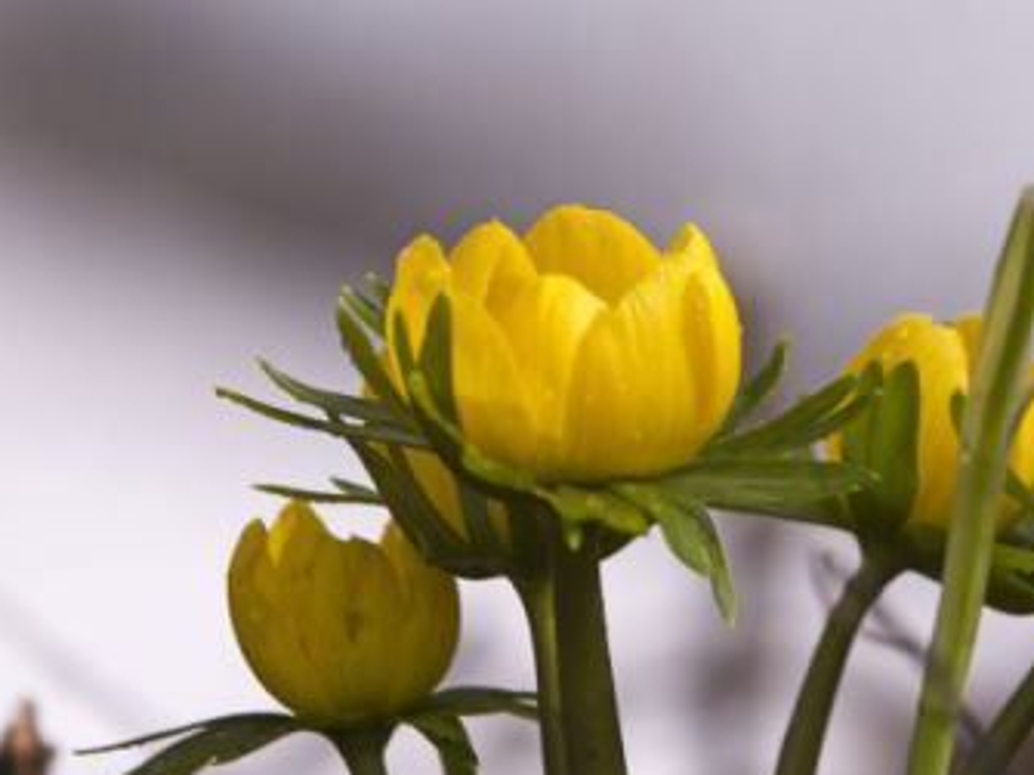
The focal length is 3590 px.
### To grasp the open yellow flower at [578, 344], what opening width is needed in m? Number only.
0.026

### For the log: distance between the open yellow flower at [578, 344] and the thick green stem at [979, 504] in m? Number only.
0.032

